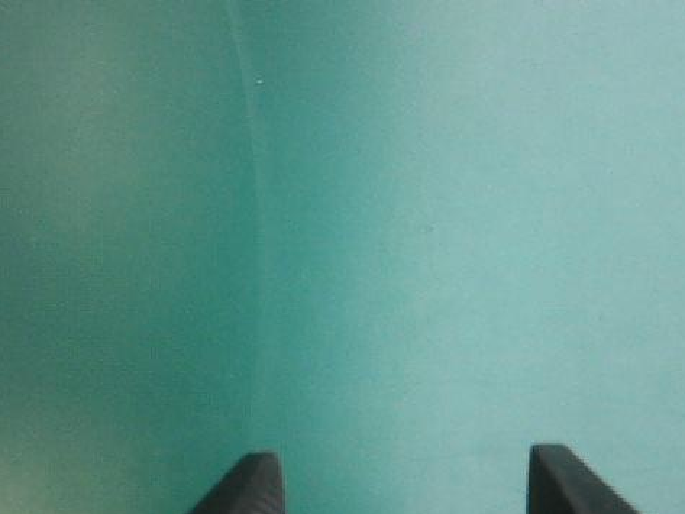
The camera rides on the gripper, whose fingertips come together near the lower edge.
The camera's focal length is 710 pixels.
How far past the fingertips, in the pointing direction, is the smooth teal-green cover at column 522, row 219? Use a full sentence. The forward distance from the fingertips along the gripper's pointing direction to the smooth teal-green cover at column 522, row 219 is 23.6 centimeters.
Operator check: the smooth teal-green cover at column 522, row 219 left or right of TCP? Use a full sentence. With respect to the fingers, the smooth teal-green cover at column 522, row 219 is located on the right.
